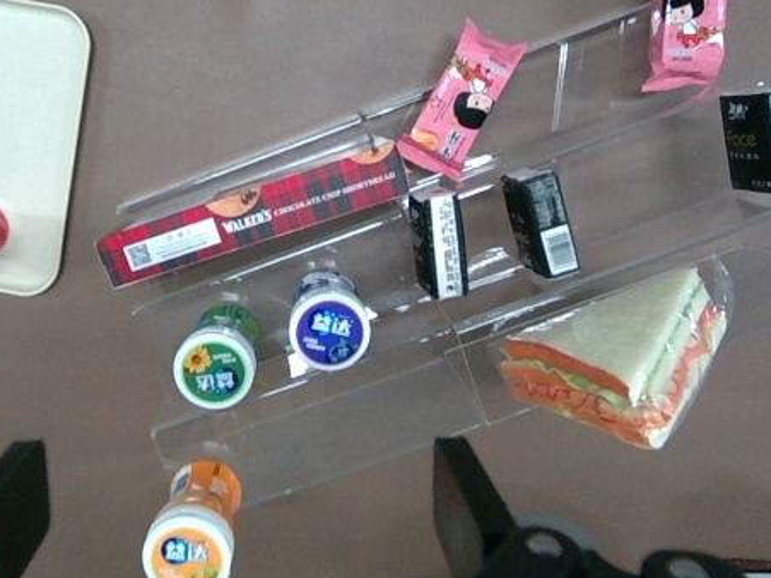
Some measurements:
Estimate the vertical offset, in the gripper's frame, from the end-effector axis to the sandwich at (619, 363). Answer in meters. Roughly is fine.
0.06 down

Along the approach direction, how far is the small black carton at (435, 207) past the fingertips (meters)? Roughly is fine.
0.31

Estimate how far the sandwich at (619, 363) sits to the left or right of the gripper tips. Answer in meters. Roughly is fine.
0.20 to the right

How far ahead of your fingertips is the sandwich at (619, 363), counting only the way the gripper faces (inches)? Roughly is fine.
8

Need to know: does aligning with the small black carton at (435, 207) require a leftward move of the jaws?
no

